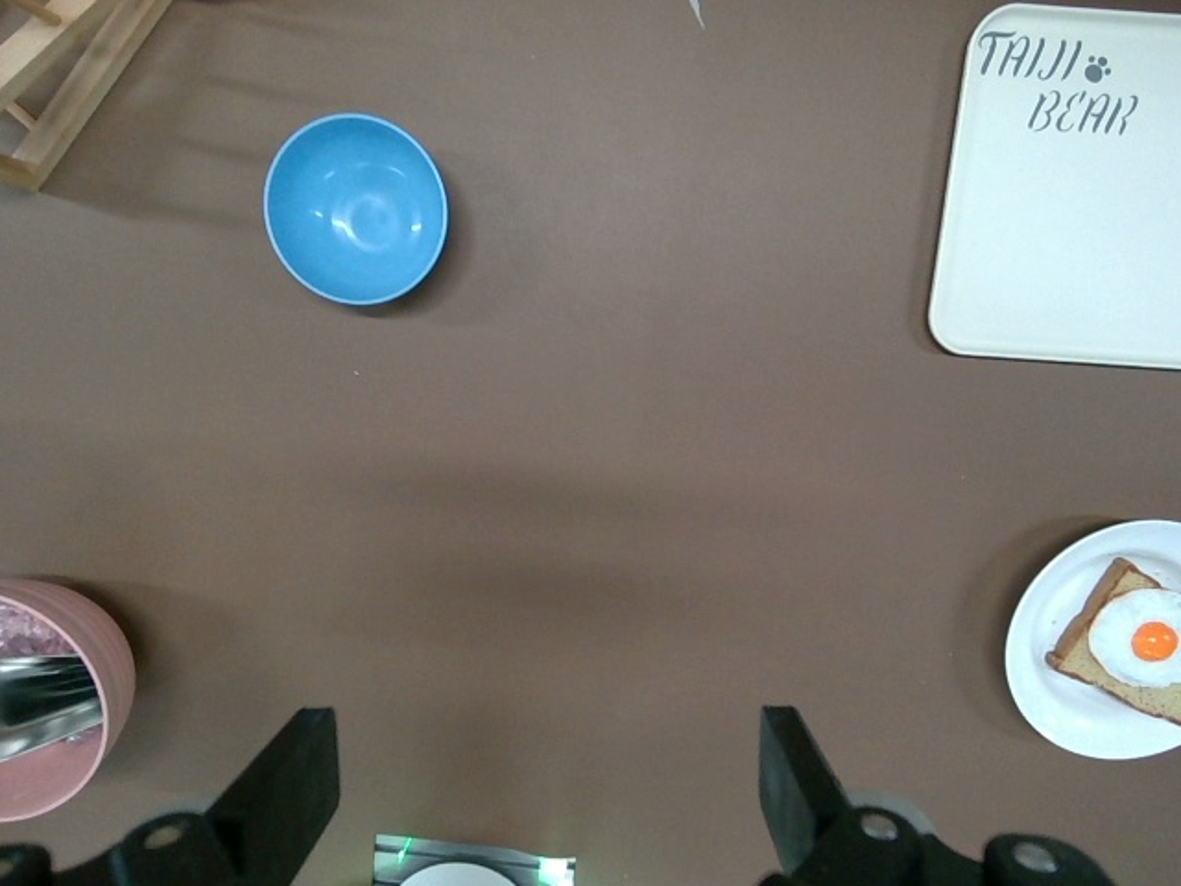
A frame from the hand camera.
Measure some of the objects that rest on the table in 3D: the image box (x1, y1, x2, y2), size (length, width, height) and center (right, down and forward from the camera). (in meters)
- blue bowl: [264, 113, 448, 305], [0.131, 0.128, 0.049], [-0.175, -0.175, 0.550] m

